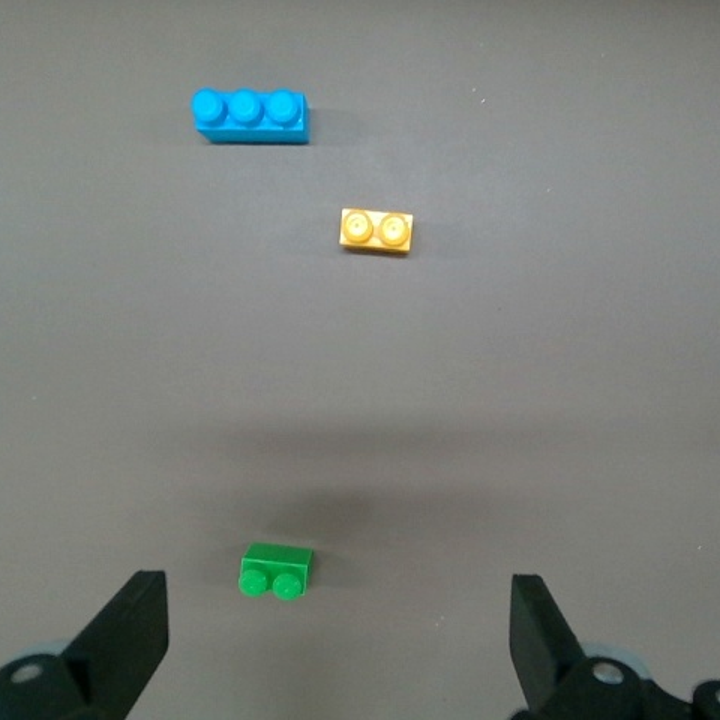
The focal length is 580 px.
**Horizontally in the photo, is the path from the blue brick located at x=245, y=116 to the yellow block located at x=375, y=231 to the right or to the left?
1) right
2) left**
1

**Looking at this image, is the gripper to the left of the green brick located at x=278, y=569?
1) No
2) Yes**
1

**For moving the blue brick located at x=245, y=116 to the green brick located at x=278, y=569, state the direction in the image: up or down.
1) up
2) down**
2

